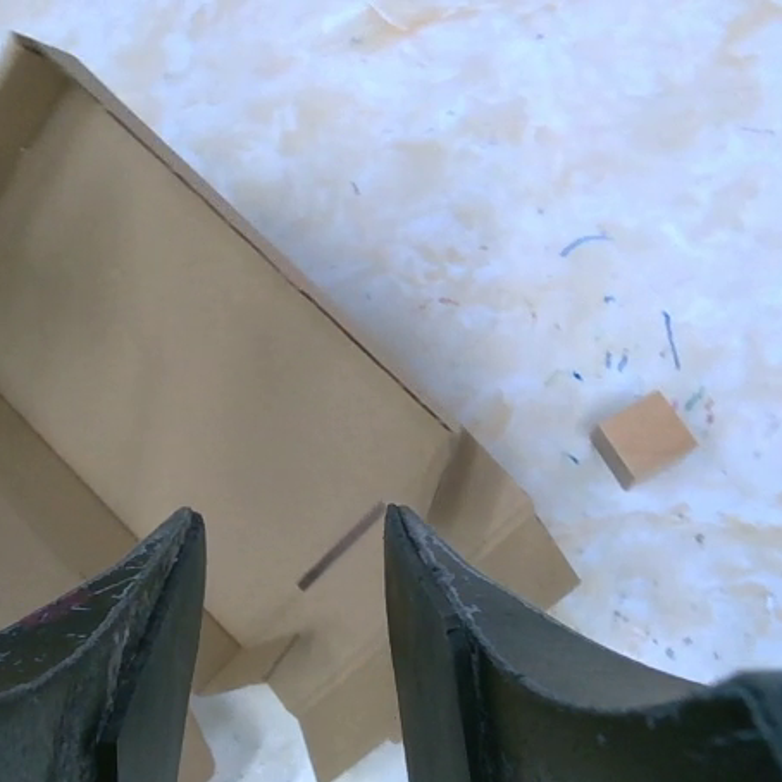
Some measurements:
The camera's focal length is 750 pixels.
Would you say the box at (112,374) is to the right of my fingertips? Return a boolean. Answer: false
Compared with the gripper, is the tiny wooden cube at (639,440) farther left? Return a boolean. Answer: false
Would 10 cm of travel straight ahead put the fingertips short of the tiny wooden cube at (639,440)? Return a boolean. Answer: false
